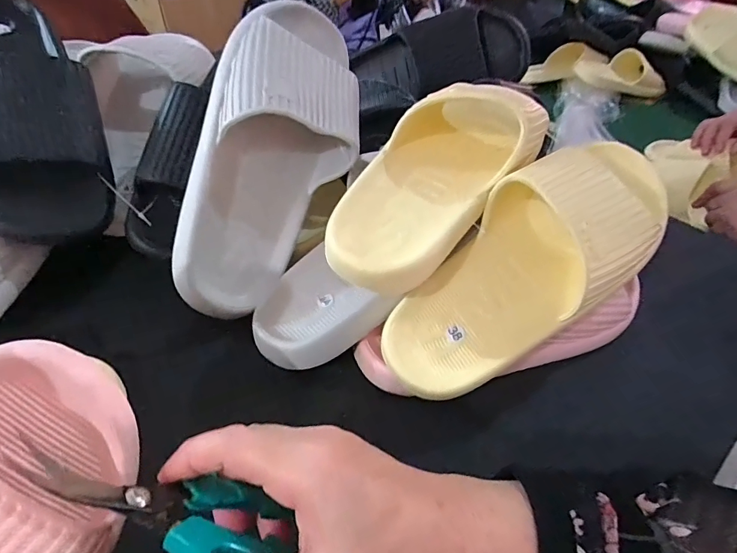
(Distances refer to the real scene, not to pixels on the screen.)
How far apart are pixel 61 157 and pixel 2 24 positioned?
18.2 cm

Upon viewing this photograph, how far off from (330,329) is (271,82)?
193 millimetres

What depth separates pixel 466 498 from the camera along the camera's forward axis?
205 mm

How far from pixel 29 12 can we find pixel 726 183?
2.784 ft

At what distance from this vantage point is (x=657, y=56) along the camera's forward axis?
1124mm

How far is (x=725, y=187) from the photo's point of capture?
61.2 cm

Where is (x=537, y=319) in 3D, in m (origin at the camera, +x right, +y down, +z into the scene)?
(0.116, 0.030, 0.303)

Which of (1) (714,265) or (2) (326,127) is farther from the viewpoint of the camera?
(1) (714,265)

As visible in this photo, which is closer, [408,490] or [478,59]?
[408,490]

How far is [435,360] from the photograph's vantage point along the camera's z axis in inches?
11.74

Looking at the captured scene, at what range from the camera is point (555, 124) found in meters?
0.913

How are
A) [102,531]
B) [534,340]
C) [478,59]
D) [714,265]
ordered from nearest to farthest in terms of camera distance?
[102,531]
[534,340]
[714,265]
[478,59]

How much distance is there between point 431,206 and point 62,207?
29.3cm

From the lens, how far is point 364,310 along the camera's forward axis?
13.23 inches

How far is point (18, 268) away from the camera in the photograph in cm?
34.7

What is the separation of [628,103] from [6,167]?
3.861 ft

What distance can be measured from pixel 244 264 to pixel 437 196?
0.533 feet

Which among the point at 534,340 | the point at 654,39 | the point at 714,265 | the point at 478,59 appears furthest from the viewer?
the point at 654,39

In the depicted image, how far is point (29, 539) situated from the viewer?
0.545 ft

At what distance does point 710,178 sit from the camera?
2.204 feet

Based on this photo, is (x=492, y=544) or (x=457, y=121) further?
(x=457, y=121)

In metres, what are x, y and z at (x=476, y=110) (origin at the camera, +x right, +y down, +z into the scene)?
(0.095, -0.146, 0.389)

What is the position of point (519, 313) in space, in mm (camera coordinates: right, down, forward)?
(105, 26, 305)
